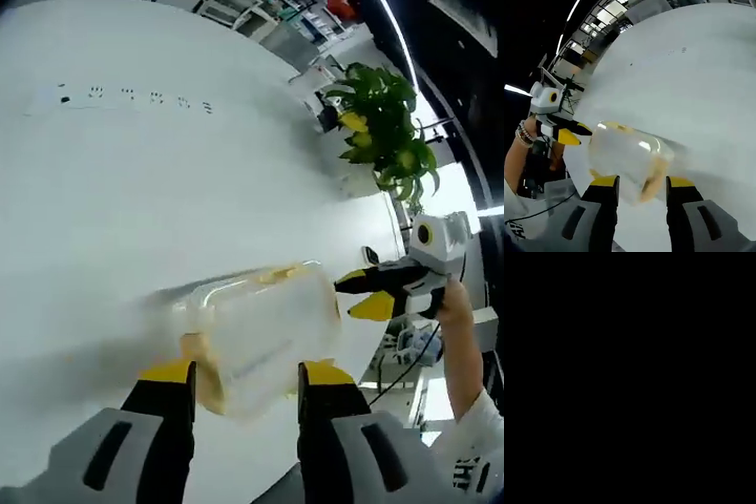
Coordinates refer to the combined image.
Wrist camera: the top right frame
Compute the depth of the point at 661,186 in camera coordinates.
17.9 centimeters
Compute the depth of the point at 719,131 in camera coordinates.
13.7 centimeters
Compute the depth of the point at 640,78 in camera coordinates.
32.1 centimeters
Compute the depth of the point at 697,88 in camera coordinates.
18.5 centimeters
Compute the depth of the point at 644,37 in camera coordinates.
42.2 centimeters
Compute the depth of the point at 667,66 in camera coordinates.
25.9 centimeters
